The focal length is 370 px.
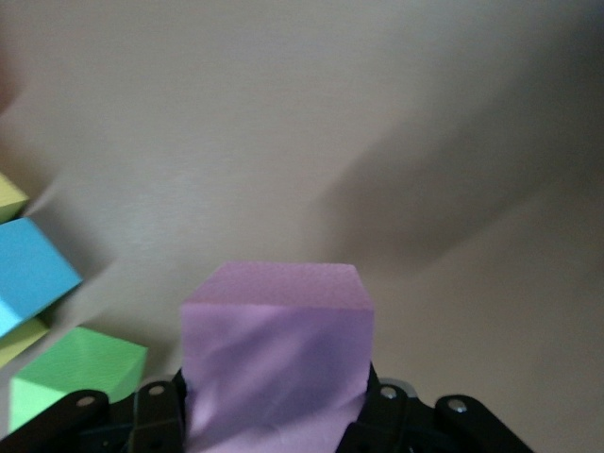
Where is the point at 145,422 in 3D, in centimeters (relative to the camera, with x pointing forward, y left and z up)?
(9.3, 4.1, -4.9)

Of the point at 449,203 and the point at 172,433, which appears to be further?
the point at 449,203

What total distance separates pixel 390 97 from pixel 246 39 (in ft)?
0.307

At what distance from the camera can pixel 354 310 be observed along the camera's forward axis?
0.359ft

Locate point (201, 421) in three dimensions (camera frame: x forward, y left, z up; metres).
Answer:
(0.116, 0.033, -0.061)

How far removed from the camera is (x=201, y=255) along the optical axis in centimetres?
26.3

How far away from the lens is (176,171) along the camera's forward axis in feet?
0.808

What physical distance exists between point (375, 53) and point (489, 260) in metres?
0.154

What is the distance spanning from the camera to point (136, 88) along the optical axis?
23.2cm

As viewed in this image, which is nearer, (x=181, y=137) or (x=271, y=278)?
(x=271, y=278)

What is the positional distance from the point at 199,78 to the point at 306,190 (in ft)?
0.317

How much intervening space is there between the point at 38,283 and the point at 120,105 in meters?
0.133

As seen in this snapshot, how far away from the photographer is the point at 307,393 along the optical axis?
0.115m

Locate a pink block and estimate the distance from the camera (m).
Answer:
[276, 363], 0.112 m

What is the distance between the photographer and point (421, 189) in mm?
237

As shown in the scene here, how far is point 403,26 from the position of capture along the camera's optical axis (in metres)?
0.210

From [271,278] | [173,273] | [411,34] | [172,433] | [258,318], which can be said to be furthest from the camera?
[173,273]

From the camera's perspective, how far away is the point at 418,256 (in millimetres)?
251
